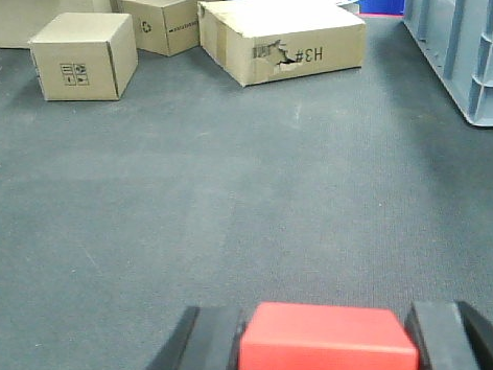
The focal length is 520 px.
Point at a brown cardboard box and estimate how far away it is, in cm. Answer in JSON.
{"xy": [84, 53], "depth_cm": 77.9}
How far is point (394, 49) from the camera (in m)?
1.058
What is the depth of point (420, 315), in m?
0.103
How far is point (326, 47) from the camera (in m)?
0.922
